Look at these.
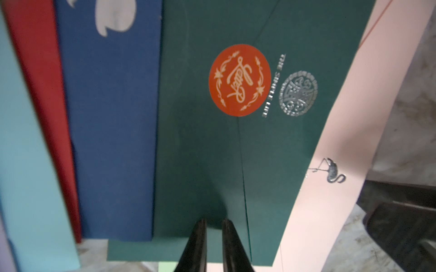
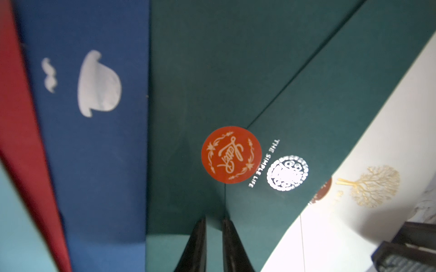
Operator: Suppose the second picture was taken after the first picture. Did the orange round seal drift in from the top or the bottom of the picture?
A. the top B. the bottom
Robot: A. the top
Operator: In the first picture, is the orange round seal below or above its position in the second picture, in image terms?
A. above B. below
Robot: A. above
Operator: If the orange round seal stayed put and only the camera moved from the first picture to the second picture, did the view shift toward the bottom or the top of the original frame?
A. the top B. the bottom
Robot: A. the top
